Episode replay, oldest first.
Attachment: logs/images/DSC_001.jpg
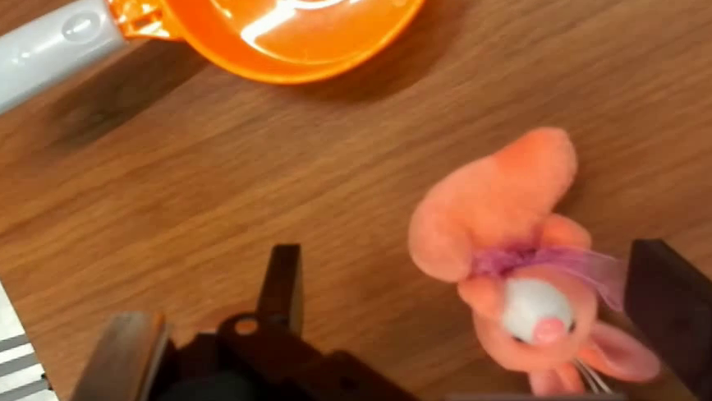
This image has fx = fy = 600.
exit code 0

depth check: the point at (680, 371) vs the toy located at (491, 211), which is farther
toy located at (491, 211)
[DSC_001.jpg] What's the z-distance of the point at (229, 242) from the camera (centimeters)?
22.3
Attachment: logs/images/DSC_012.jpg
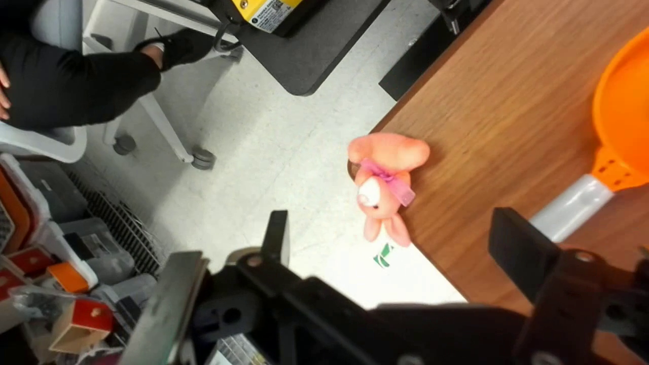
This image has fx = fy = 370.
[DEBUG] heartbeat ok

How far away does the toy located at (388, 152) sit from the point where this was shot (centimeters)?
28.0
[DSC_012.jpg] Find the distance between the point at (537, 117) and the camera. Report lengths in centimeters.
24.7
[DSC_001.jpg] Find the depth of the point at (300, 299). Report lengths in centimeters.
14.0
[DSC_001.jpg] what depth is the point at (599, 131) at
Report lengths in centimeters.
18.8
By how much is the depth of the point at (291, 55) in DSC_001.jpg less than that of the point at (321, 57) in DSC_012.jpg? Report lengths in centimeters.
14.7
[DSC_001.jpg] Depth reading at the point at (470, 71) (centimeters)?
19.5
